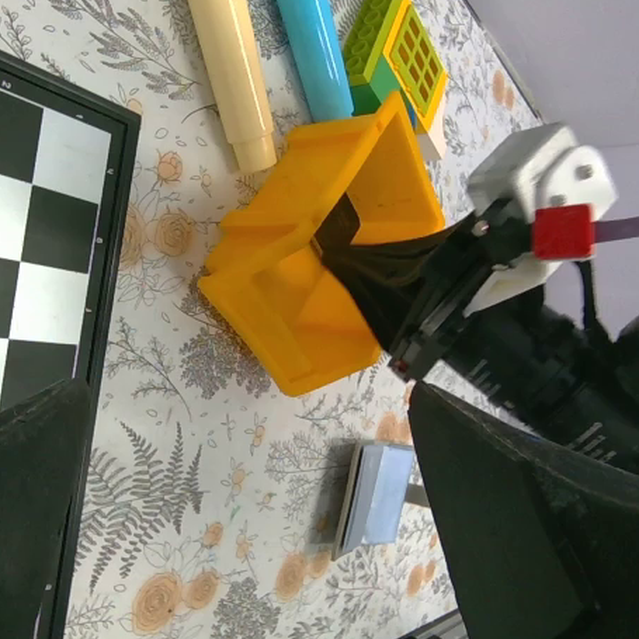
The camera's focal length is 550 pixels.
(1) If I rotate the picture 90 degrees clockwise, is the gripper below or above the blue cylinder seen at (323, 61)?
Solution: above
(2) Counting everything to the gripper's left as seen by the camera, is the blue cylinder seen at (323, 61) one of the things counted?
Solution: no
